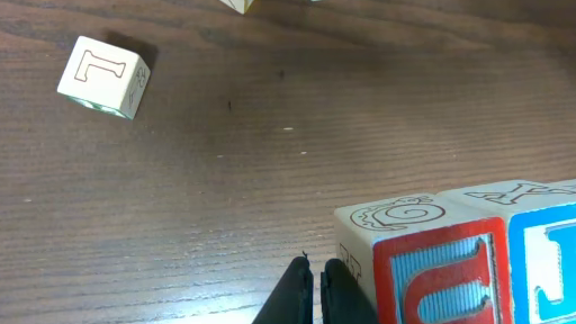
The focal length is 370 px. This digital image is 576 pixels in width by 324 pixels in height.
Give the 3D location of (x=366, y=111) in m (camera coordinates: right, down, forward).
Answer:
(0.052, -0.033, 0.236)

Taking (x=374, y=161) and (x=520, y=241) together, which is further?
(x=374, y=161)

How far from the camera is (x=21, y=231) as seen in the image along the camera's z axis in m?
0.201

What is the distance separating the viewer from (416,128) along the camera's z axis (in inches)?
9.50

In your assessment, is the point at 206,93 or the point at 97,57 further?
the point at 206,93

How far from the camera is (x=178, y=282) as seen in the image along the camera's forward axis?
211mm

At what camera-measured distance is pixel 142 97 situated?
0.216 meters

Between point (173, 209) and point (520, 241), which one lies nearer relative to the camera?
point (520, 241)

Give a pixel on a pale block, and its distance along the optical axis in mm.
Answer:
(104, 75), 185 mm

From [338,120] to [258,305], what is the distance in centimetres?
12.1

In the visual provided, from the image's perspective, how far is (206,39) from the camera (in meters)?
0.224

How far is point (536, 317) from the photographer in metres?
0.086

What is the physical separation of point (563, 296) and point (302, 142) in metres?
0.161

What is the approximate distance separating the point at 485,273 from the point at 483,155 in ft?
0.625

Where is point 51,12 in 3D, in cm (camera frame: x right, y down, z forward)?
(-13.2, -8.4, 21.2)

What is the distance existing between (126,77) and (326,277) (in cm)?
15.4

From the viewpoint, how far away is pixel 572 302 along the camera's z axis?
8.6 cm

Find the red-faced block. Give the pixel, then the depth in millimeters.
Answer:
(442, 287), 82 millimeters

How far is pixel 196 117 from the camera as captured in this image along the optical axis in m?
0.219
